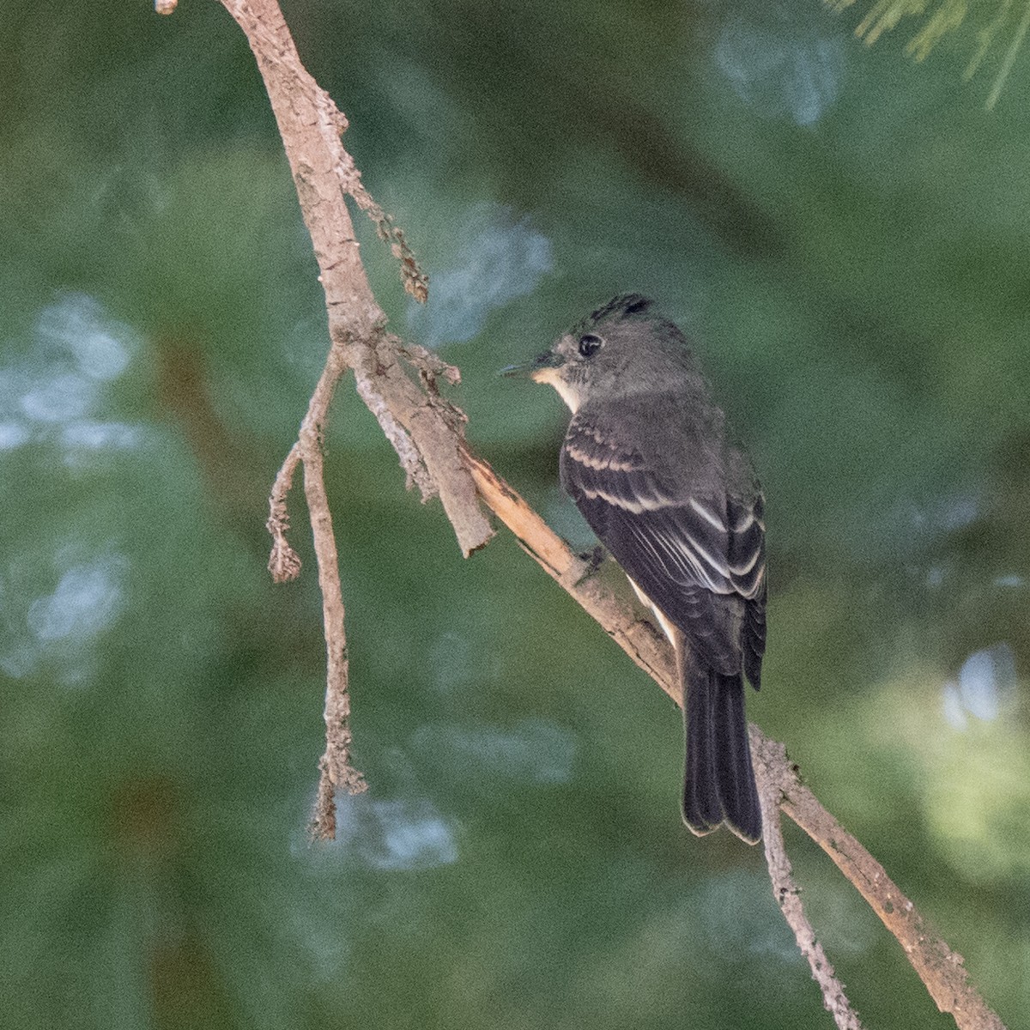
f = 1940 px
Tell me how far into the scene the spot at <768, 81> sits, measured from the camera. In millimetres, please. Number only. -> 428
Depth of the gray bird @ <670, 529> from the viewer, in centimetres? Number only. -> 47.4
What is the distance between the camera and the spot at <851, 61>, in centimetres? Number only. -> 42.4
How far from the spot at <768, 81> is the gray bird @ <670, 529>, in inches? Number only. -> 4.3
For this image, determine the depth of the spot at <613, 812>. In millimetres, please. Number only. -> 440
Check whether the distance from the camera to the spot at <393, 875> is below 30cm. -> No.
